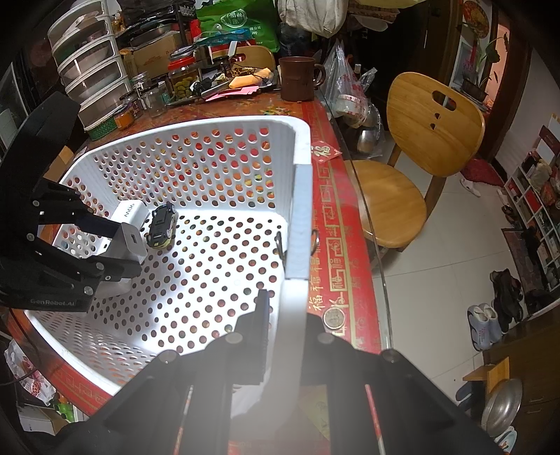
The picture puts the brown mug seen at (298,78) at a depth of 0.406 m.
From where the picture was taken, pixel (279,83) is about 0.512 m away.
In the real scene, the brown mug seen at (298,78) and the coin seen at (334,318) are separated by 0.508 m, point to point.
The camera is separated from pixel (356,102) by 0.621 m.
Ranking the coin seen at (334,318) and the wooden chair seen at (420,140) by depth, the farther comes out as the wooden chair.
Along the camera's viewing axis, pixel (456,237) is 1.071 m out.
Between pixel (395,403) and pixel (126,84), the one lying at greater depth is pixel (126,84).
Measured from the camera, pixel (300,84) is 0.418 m away.
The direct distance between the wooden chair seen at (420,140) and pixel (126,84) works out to 1.104 m.
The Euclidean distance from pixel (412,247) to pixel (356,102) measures 0.846 m.
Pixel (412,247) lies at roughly 1.057 m from the camera.
